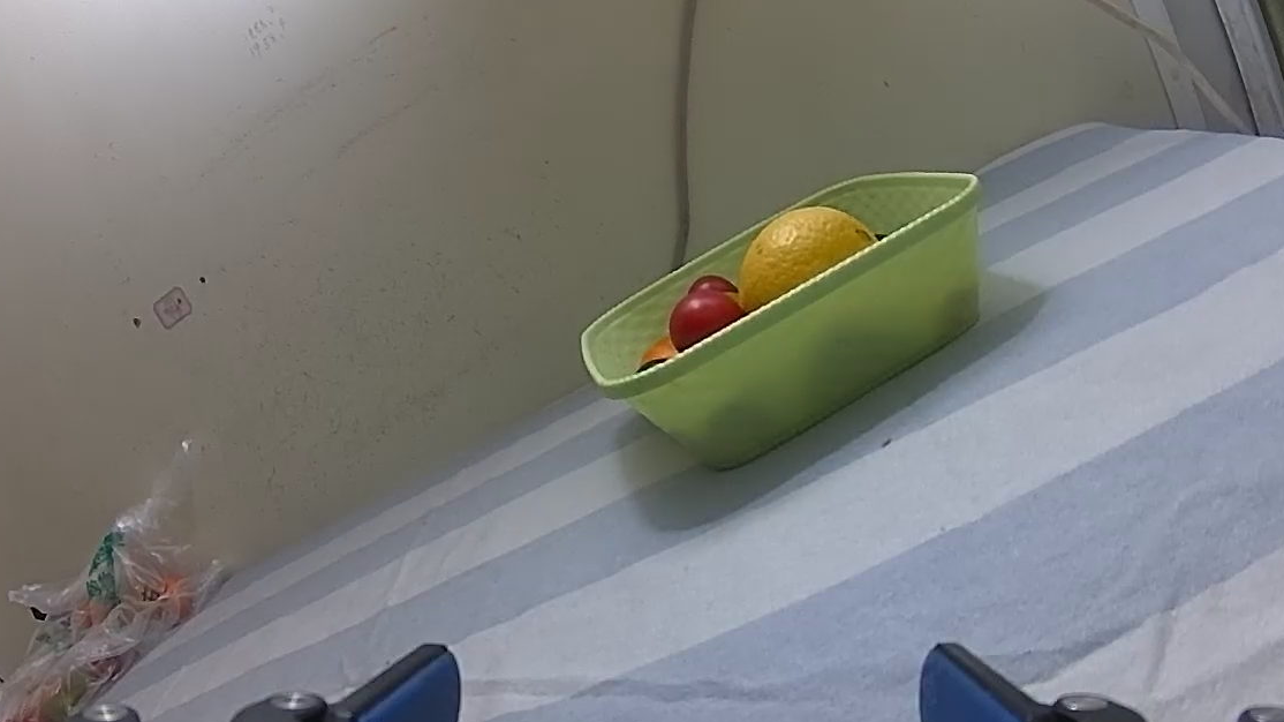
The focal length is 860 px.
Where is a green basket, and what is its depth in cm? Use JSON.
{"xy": [793, 361], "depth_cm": 31.1}
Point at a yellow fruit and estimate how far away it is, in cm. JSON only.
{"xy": [799, 242], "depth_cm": 31.6}
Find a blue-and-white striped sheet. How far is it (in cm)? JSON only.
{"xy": [1273, 425], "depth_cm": 18.7}
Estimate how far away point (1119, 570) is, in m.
0.182
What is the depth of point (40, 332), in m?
0.590
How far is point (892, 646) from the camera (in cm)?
20.5
